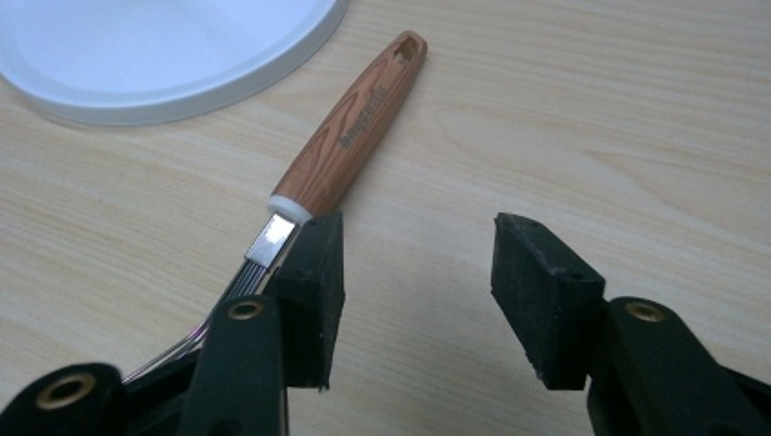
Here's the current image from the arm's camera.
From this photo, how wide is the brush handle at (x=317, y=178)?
2.3 cm
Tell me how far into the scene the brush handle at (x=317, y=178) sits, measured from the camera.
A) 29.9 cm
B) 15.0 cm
B) 15.0 cm
